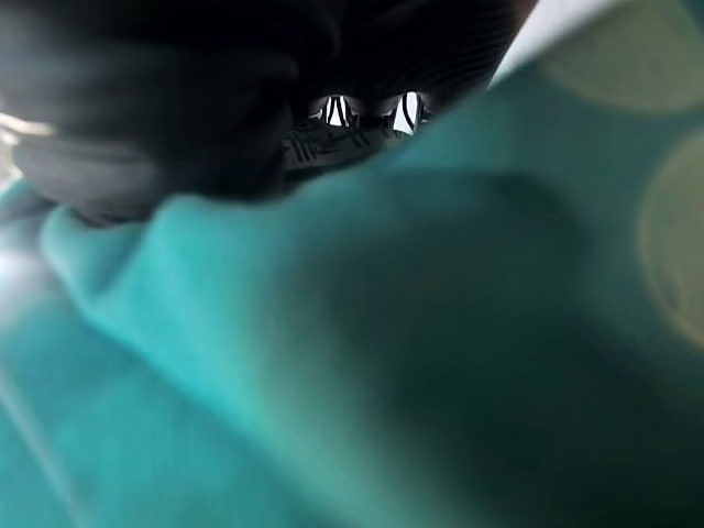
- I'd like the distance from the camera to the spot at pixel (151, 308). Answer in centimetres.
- 6 cm.
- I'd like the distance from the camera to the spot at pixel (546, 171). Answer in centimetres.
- 6 cm.
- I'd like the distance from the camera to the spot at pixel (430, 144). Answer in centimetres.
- 7 cm.
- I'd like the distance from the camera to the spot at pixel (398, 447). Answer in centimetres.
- 7 cm.
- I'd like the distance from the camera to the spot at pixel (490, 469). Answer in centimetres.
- 6 cm.
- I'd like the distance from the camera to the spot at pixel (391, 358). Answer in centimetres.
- 7 cm.
